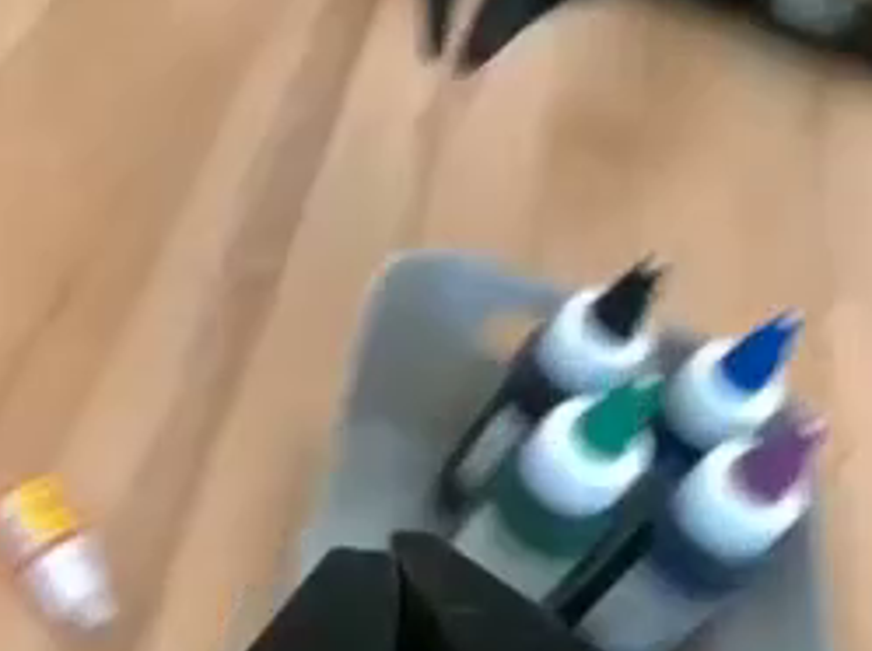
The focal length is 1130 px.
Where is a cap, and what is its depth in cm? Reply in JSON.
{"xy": [751, 362], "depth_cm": 30.3}
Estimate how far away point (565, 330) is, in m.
0.314
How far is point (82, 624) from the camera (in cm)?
33.0
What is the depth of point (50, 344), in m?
0.391
